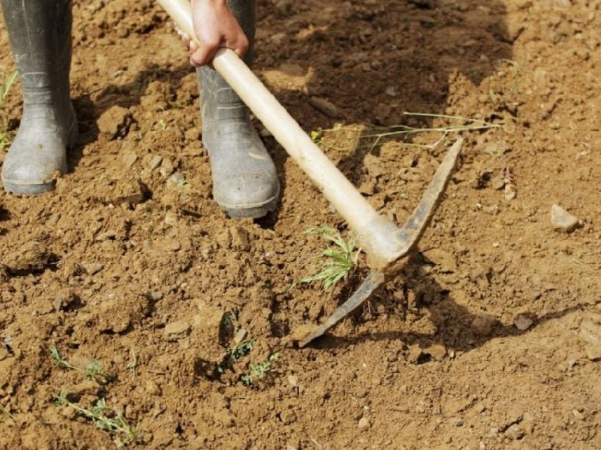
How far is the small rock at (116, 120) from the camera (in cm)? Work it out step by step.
Opposite edges: (96, 122), (131, 122)
Real span ≈ 13.4 cm
Span in pixels = 131 − 96 = 35 px
Focal length ≈ 860 px
Distance from the camera = focal length × real span ÷ span in pixels = 860 × 13.4 ÷ 35 = 329.3 cm
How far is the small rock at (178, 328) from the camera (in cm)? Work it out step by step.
Opposite edges: (163, 332), (190, 325)
Real span ≈ 8.3 cm
Span in pixels = √((190 − 163)² + (332 − 325)²) = 28 px
Distance from the camera = focal length × real span ÷ span in pixels = 860 × 8.3 ÷ 28 = 254.9 cm
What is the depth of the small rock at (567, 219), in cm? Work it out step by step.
Opposite edges: (550, 207), (579, 226)
Real span ≈ 12.1 cm
Span in pixels = √((579 − 550)² + (226 − 207)²) = 35 px
Distance from the camera = focal length × real span ÷ span in pixels = 860 × 12.1 ÷ 35 = 297.3 cm
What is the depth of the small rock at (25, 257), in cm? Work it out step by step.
Opposite edges: (8, 275), (46, 249)
Real span ≈ 14.1 cm
Span in pixels = √((46 − 8)² + (275 − 249)²) = 46 px
Distance from the camera = focal length × real span ÷ span in pixels = 860 × 14.1 ÷ 46 = 263.6 cm
